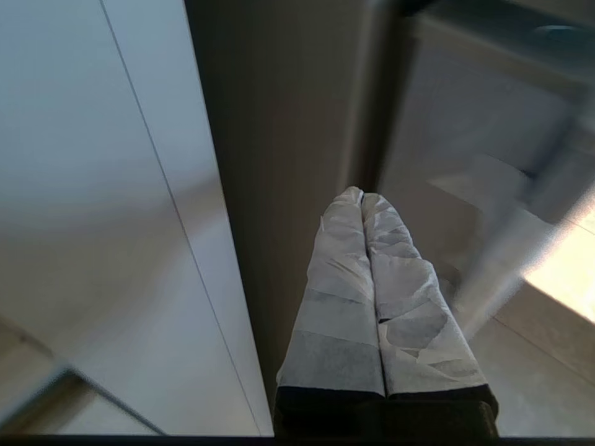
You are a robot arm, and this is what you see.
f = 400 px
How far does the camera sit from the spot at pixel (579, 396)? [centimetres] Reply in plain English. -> Its depth is about 113.0 cm.
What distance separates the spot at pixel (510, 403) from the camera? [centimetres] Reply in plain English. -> About 113.0 cm from the camera.
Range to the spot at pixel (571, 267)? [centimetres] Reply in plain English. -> Looks like 139.5 cm.
